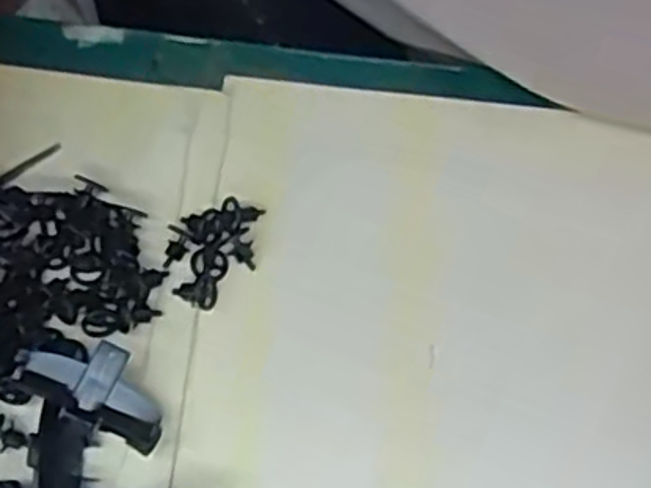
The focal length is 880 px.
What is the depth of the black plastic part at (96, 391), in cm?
24.3
